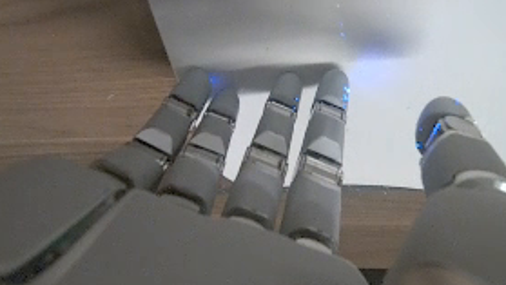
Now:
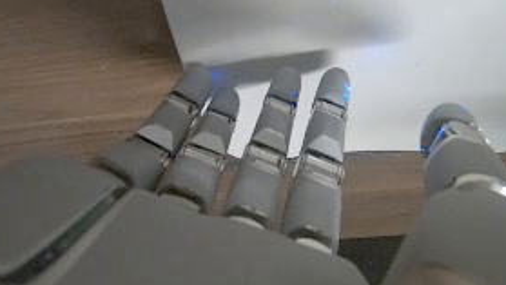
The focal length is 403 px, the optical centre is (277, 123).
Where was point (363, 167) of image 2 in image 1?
[354, 202]
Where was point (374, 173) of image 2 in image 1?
[365, 208]
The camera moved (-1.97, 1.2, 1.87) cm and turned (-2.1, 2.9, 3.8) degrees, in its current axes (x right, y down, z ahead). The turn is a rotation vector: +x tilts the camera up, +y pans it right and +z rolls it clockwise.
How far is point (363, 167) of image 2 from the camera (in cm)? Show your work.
Same point in image 1: (354, 202)
Lens distortion: small, but non-square pixels can throw off triangulation
Estimated depth ≈ 34.2 cm
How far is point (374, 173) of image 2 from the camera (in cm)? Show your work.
Same point in image 1: (365, 208)
Lens distortion: small, but non-square pixels can throw off triangulation
Estimated depth ≈ 35.3 cm
